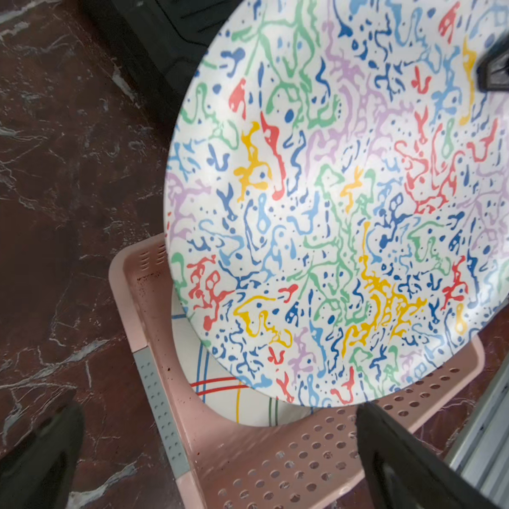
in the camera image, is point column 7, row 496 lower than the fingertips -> yes
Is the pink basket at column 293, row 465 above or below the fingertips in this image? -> below
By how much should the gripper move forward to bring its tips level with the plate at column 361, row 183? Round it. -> 4 inches
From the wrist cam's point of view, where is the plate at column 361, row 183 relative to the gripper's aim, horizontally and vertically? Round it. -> right 3 inches, then up 2 inches
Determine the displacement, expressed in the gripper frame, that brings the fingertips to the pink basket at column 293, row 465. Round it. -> right 3 inches, then down 7 inches, then forward 3 inches
